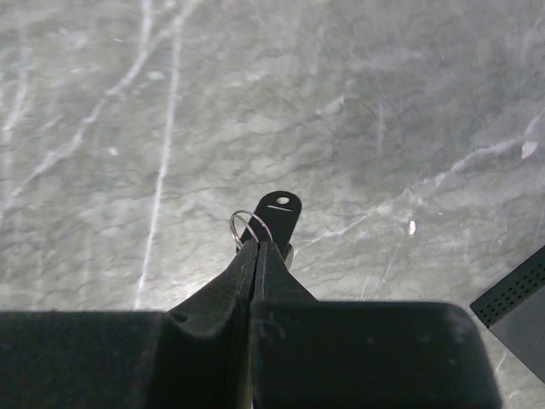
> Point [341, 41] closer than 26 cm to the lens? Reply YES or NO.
YES
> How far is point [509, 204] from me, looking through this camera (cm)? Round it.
roughly 21 cm
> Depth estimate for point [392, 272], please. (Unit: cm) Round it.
roughly 22 cm
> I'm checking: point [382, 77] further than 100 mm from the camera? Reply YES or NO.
YES
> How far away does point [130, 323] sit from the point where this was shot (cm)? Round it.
roughly 3 cm
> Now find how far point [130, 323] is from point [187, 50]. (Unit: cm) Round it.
roughly 21 cm
